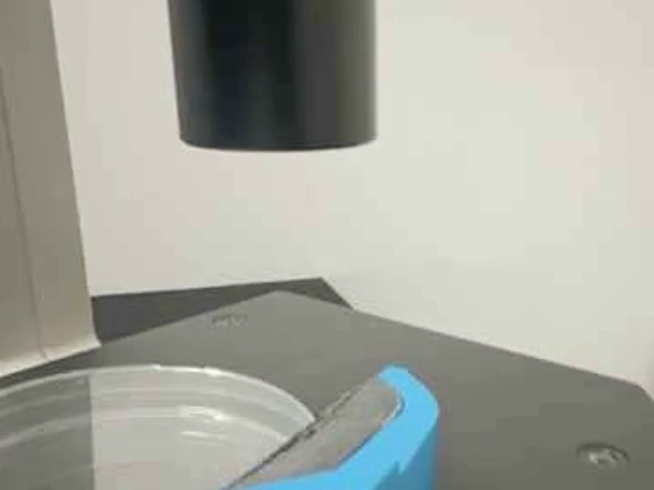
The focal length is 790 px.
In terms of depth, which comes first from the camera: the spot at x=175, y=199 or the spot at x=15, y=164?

spot at x=15, y=164

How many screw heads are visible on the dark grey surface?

There are two screw heads visible on the dark grey surface.

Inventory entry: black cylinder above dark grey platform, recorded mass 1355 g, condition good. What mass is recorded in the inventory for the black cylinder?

The recorded mass of the black cylinder is 1355 g.

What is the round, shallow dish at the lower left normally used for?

Holding samples or small items

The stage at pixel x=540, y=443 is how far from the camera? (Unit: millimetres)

201

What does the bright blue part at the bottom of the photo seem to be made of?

The bright blue part seems to be made of plastic.

